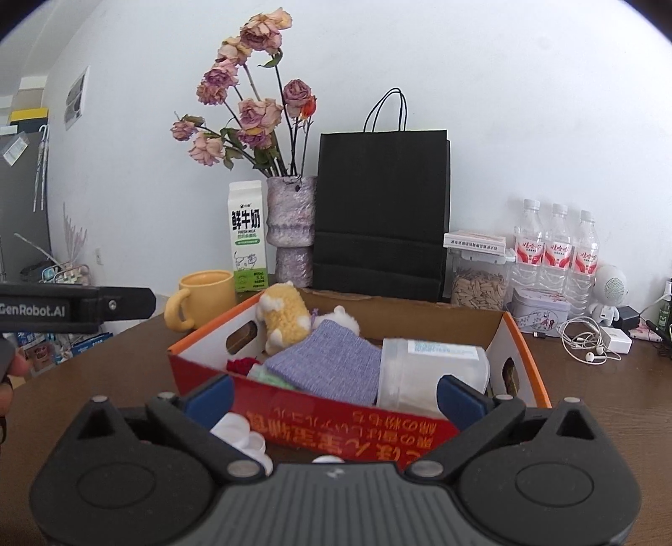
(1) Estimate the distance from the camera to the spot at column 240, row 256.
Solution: Its depth is about 24.7 in.
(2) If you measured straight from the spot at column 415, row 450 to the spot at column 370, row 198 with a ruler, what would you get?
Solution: It comes to 17.9 in.
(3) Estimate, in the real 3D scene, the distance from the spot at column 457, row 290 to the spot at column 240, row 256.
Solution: The distance is about 17.1 in.
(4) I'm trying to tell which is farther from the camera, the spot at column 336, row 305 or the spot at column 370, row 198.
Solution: The spot at column 370, row 198.
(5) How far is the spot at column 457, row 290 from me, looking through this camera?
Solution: The depth is 20.5 in.
